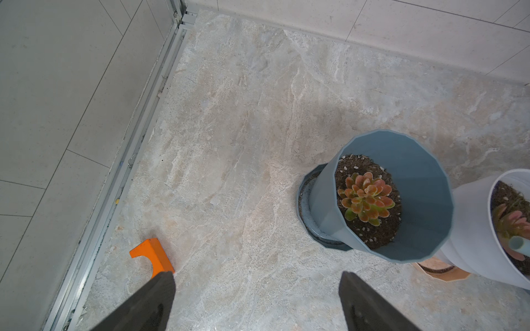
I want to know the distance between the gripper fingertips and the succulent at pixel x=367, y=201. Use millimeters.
That's about 193 mm.
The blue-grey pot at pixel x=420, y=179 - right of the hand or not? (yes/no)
Yes
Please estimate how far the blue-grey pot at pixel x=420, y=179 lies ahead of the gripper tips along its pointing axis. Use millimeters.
Looks like 144 mm.
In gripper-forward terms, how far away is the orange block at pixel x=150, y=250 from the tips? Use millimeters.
The orange block at pixel x=150, y=250 is 124 mm ahead.
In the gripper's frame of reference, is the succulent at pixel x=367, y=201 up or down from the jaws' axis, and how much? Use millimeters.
Move 45 mm down.
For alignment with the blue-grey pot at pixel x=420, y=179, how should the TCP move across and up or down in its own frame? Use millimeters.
Shift 208 mm right and 25 mm down.
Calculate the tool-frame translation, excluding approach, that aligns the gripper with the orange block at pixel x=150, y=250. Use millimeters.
Go 151 mm left and 118 mm down.
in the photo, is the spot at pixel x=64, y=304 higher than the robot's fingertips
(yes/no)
No.
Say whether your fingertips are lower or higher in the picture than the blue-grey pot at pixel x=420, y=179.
The fingertips are lower in the picture.
